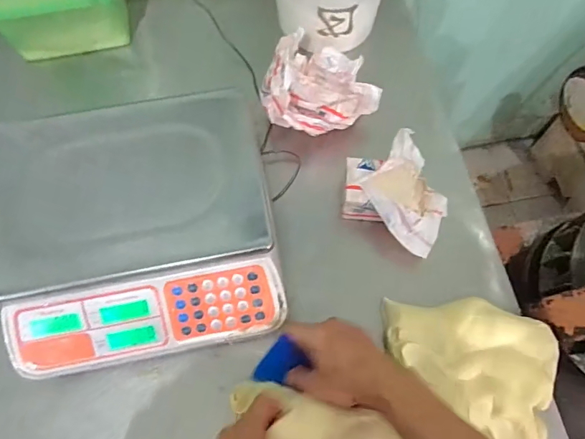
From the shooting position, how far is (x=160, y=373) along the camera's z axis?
0.54 m

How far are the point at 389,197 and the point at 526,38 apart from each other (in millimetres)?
874

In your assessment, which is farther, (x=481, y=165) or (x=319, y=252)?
(x=481, y=165)

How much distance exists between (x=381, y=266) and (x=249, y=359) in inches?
9.14

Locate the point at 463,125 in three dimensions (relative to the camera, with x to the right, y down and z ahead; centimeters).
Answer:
(57.8, -31.6, 142.6)

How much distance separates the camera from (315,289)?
630 mm

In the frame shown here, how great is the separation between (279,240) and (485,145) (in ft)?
4.00

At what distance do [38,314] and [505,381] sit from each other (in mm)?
541

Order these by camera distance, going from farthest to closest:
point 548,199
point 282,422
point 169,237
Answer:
point 548,199
point 169,237
point 282,422

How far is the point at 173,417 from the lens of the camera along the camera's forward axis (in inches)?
21.16

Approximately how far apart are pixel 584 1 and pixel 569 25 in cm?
6.3

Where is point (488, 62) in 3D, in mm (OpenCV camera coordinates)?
(559, -448, 1201)

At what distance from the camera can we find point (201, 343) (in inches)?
20.75

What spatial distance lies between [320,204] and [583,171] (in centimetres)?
113.5

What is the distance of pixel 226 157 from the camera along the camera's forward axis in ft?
1.72

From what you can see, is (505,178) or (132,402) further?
(505,178)

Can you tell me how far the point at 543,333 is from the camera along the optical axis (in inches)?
20.24

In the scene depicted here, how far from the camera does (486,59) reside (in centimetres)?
119.2

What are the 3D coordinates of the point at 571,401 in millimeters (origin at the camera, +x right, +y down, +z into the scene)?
(448, 292, 673)

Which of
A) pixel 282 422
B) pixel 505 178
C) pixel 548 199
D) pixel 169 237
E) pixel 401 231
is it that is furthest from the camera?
pixel 505 178

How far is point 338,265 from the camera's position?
638mm

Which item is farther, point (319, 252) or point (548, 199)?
point (548, 199)

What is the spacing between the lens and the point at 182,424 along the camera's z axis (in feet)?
1.77
